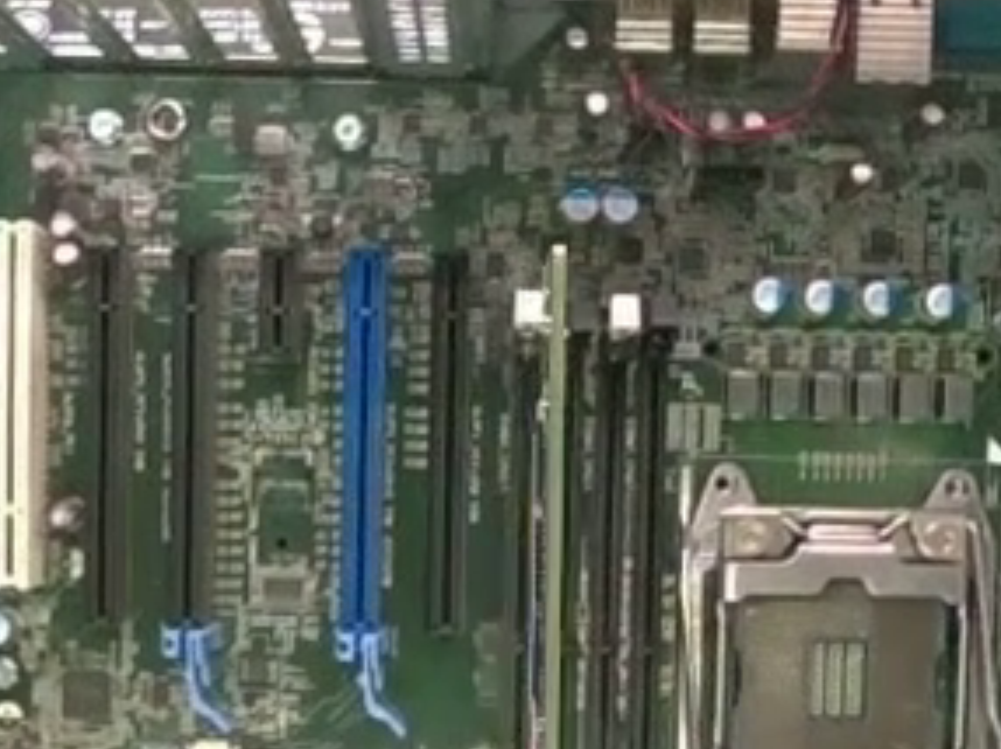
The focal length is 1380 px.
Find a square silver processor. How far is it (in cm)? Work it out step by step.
Location: (845, 733)
Edges: (680, 673), (995, 673)
Apparent size = 995 - 680 = 315 px
Physical size ≈ 7.7 cm
Depth = focal length × physical size / apparent size = 1380 × 7.7 / 315 = 33.7 cm
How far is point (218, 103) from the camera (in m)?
0.330
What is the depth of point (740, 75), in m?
0.329
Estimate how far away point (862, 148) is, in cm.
33.2
